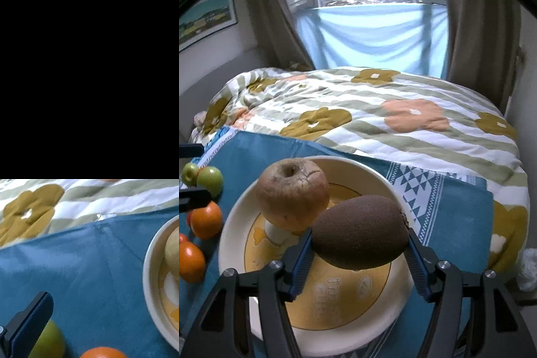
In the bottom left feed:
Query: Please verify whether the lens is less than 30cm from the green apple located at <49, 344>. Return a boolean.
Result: True
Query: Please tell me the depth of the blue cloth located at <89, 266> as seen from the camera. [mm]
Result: The depth is 222mm.
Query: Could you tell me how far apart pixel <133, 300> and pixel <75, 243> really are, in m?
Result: Roughly 0.109m in a straight line.
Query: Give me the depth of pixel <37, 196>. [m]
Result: It's roughly 0.569m from the lens.
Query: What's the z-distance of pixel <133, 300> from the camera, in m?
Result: The depth is 0.192m.
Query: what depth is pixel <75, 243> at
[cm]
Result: Roughly 24.0cm.
